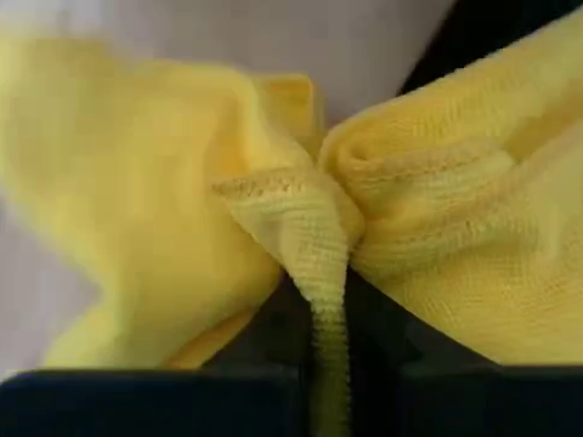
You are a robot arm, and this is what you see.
- Estimate how far from the lens the surface at column 283, row 62 is. (in centimetres)
- Roughly 14.0 cm.
- What's the as-the-crow-flies distance from the surface at column 84, row 372 to the surface at column 147, row 24 in centimetres?
- Roughly 15.7 cm.
- Of the surface at column 270, row 313 and the surface at column 505, row 249, which is a longer way from the camera?
- The surface at column 505, row 249.
- how far away is the surface at column 147, row 24 from the camera in this shot
(in centimetres)
- Roughly 15.6 cm.
- Camera-to-surface at column 83, row 125 range in centimetres?
- Roughly 11.8 cm.
- Could you check if the surface at column 84, row 372 is closer to the camera than 7.8 cm? (Y/N)
- Y.
